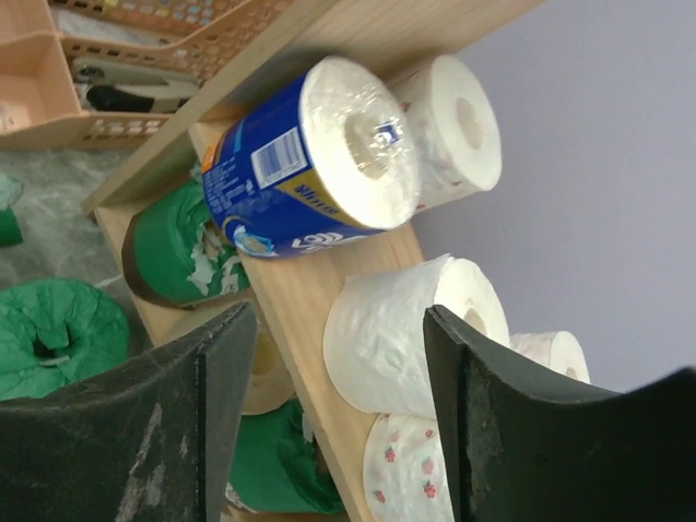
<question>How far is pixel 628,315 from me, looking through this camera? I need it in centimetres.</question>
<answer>50.7</answer>
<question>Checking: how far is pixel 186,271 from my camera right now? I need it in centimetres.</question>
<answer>37.0</answer>
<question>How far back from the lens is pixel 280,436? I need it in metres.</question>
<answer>0.398</answer>
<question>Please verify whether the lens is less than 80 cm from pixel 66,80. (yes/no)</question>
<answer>Yes</answer>
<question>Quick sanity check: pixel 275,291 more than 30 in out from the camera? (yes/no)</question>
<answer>No</answer>
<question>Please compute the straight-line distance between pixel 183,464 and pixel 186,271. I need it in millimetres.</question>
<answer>313</answer>
